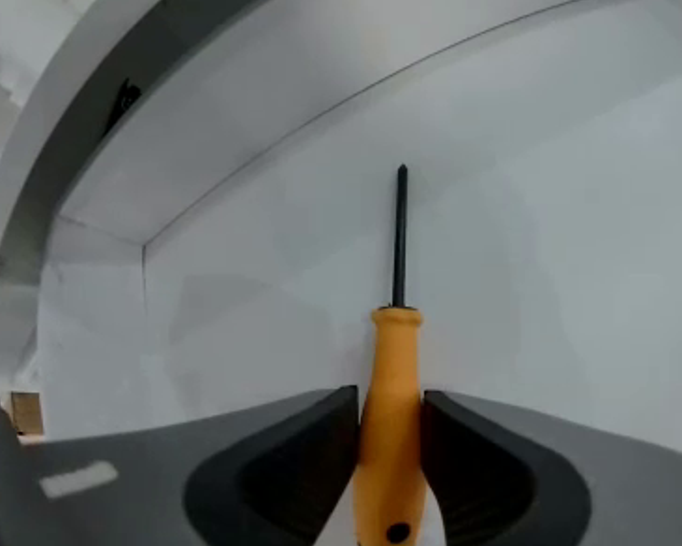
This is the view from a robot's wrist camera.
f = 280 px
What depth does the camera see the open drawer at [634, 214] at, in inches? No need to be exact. 3
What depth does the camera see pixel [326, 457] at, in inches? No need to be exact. 3
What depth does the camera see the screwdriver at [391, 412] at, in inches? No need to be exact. 4
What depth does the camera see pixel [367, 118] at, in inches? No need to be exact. 6
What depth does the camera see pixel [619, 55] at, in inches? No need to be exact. 4
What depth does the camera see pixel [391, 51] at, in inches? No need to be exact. 6
